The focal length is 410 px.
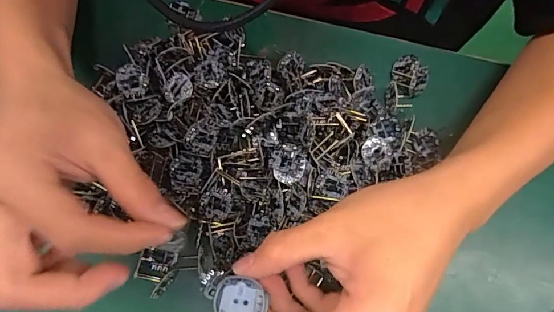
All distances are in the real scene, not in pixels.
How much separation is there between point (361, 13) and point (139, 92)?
0.638 ft

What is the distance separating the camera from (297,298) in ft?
0.78

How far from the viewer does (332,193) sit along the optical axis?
278mm

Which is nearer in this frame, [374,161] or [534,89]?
[534,89]

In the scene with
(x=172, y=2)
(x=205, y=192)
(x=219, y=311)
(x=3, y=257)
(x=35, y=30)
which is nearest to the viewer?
(x=3, y=257)

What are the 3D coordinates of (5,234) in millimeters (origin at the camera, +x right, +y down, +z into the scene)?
(-120, 35, 181)

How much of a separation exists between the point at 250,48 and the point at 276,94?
0.05 metres

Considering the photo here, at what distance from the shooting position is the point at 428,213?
0.643 ft

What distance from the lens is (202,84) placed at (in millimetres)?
307

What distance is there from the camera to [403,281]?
0.18 m

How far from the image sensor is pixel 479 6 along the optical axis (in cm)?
30.7

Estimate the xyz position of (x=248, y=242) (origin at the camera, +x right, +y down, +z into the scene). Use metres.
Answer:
(-0.019, 0.059, 0.273)

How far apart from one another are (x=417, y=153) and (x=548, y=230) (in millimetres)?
116

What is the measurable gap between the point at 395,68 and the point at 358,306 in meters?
0.22

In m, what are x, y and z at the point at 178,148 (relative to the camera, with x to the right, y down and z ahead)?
(-0.071, -0.006, 0.294)

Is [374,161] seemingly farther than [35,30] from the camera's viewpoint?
Yes

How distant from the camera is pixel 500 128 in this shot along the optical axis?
23.1 centimetres

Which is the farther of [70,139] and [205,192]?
[205,192]

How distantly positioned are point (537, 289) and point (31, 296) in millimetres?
329

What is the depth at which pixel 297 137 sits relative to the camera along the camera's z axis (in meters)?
0.31

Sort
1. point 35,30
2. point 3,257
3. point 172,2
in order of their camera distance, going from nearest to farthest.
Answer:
point 3,257 → point 35,30 → point 172,2

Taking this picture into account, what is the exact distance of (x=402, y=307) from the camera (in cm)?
17.6

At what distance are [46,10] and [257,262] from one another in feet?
0.66
